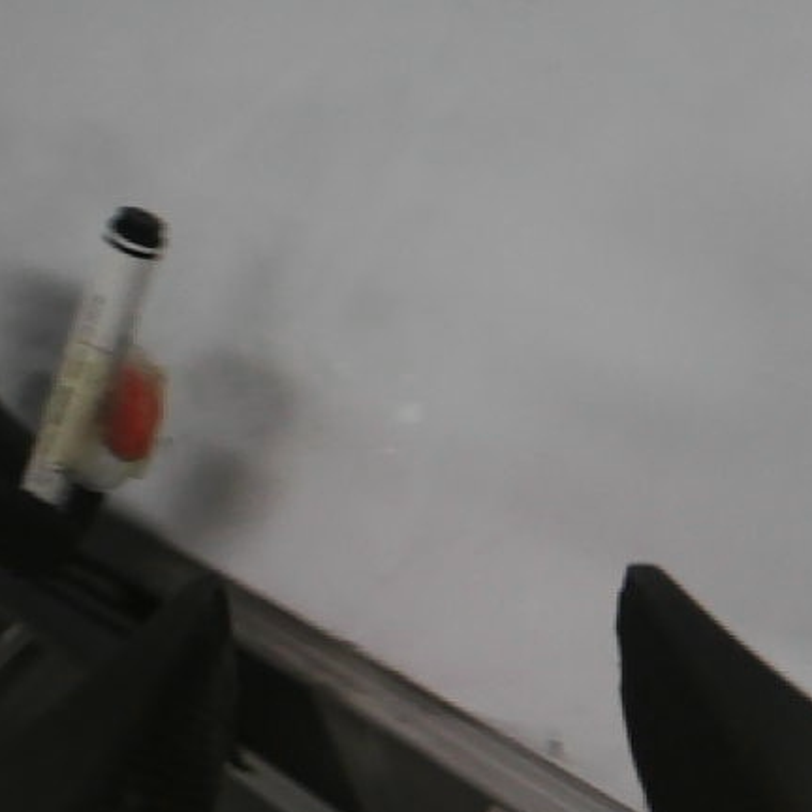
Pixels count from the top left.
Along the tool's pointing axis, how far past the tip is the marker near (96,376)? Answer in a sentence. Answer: The fingertips would draw level with the marker near (96,376) after a forward move of 15.4 centimetres.
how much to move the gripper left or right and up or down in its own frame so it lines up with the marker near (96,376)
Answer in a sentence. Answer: The sideways and vertical offset from the gripper's axis to the marker near (96,376) is 9.2 centimetres left and 2.1 centimetres down.
